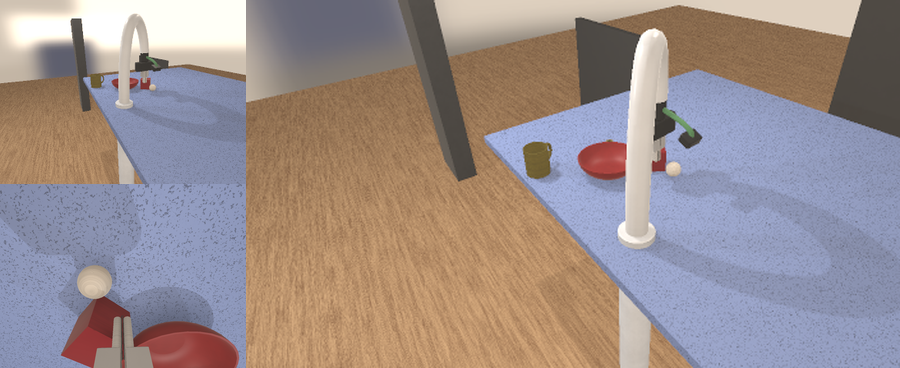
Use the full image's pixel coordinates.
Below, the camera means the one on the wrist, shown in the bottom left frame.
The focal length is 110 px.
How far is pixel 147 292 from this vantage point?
0.177 metres

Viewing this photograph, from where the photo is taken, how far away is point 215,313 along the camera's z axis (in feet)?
0.641

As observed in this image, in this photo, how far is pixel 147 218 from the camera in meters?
0.133

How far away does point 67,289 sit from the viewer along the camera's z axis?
17.3 centimetres

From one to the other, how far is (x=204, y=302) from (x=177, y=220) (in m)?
0.140

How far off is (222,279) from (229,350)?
0.111 metres

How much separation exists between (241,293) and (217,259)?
3.20 inches

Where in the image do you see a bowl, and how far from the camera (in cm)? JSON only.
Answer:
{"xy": [187, 346], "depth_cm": 22.6}

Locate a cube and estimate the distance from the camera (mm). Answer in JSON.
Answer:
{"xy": [93, 331], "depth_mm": 122}

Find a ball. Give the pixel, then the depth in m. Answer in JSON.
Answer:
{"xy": [94, 282], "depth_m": 0.123}

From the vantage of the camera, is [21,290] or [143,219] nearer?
[143,219]

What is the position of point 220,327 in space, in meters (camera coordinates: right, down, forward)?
(0.182, 0.098, 0.211)

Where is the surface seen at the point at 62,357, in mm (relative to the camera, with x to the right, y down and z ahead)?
(-132, 177, 245)

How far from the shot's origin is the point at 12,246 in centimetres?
14.5

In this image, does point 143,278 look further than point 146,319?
No

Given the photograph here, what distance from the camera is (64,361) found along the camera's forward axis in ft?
0.827

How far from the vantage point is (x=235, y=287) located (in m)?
0.174

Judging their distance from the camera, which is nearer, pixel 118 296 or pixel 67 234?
pixel 67 234

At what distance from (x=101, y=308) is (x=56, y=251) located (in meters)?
0.096

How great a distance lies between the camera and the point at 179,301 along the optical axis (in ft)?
0.607
